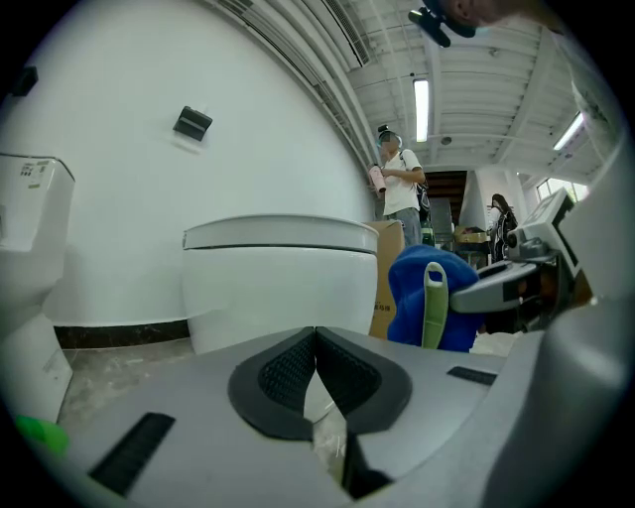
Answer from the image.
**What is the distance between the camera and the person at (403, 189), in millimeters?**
roughly 1040 mm

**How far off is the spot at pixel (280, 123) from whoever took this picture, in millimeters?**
roughly 1002 mm

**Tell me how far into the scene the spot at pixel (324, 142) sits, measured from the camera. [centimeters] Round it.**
roughly 165 cm

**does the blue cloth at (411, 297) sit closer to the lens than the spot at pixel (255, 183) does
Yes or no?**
yes

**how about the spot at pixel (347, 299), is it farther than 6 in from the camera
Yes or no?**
yes

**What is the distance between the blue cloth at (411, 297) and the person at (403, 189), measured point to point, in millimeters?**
roughly 1210 mm

